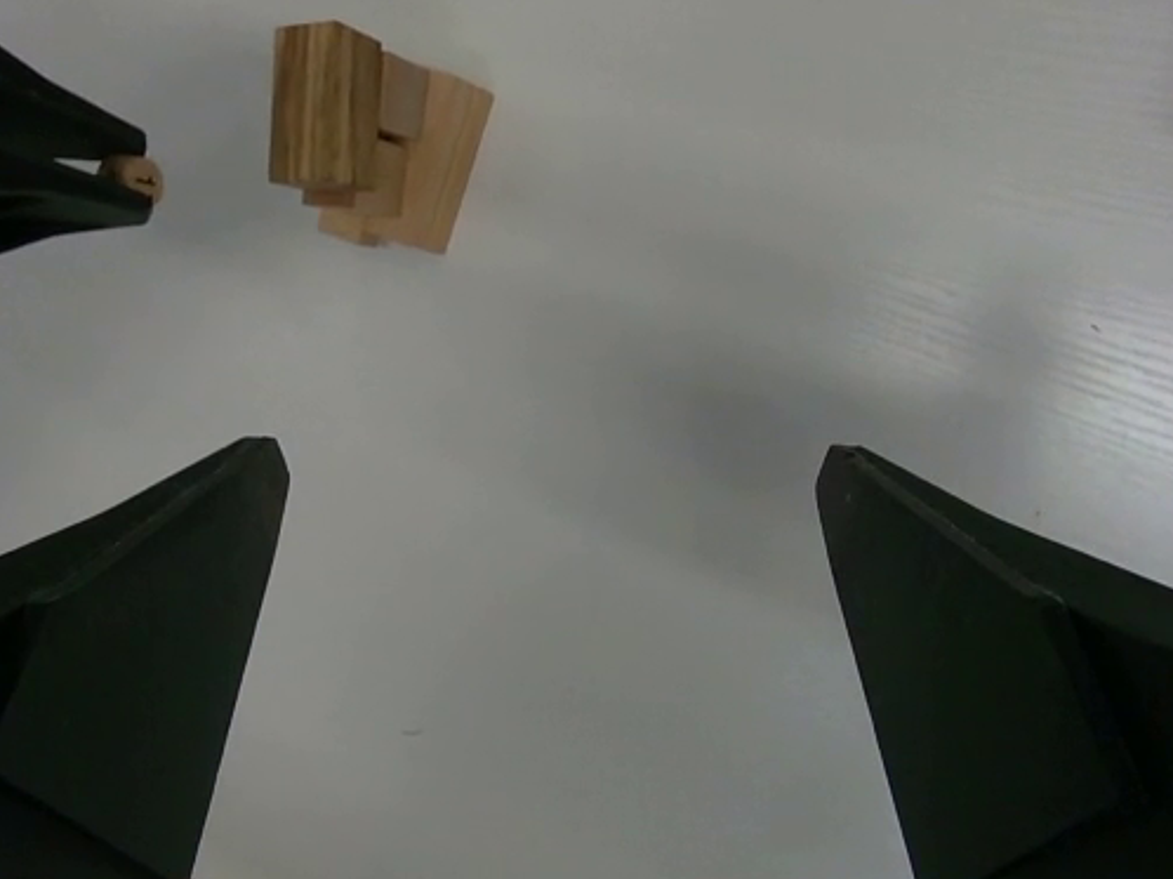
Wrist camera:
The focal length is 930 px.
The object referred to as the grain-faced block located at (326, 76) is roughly 6.2 centimeters long.
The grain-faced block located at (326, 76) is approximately 3.9 centimeters in width.
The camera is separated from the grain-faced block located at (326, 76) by 34.2 centimeters.
